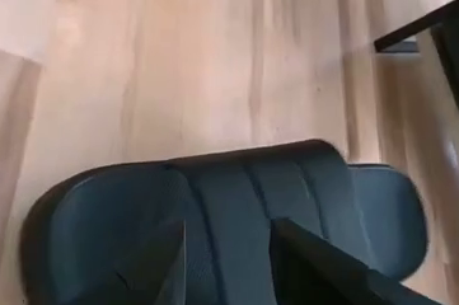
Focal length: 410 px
**Question:** From the gripper's perspective, how far above or below its aim is the strap at (224, 233)?
A. 0.8 inches down
B. 0.8 inches up
**Answer:** A.

**Question:** What's the approach-axis offset to the strap at (224, 233) from the fingertips?
A. 0.7 inches
B. 1.4 inches
C. 3.0 inches
**Answer:** B.

